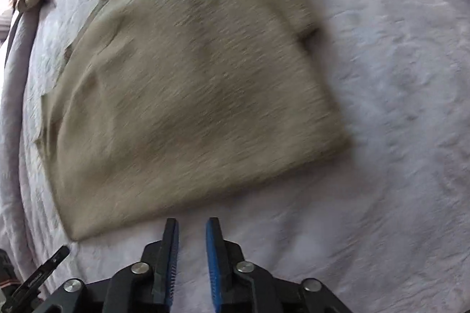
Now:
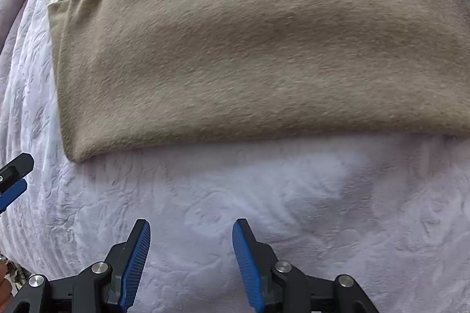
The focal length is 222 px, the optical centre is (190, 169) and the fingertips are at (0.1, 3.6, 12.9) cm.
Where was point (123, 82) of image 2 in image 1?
[86, 192]
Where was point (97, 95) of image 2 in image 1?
[73, 204]
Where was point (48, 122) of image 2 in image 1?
[59, 218]
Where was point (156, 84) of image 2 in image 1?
[104, 189]
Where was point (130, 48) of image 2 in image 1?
[83, 170]
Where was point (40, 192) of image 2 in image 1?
[67, 261]
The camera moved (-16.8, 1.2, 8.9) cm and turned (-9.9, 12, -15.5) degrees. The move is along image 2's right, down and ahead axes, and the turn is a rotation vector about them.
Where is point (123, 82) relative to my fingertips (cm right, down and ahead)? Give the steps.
Match in image 1: (86, 192)
Lens distortion: too large to triangulate
Estimated depth ~ 16.7 cm
Right of the camera ~ -5.5 cm
Down from the camera ~ -7.1 cm
Offset = (right, down, depth) - fingertips = (-5.5, -7.1, 16.7) - (0.1, 3.6, 12.9) = (-5.6, -10.7, 3.8) cm
Between the fingers? no
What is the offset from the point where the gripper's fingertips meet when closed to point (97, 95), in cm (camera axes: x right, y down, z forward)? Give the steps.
Match in image 1: (73, 204)
Lens distortion: too large to triangulate
Estimated depth ~ 18.2 cm
Right of the camera ~ -8.4 cm
Down from the camera ~ -6.7 cm
Offset = (right, down, depth) - fingertips = (-8.4, -6.7, 18.2) - (0.1, 3.6, 12.9) = (-8.5, -10.3, 5.3) cm
Between the fingers? no
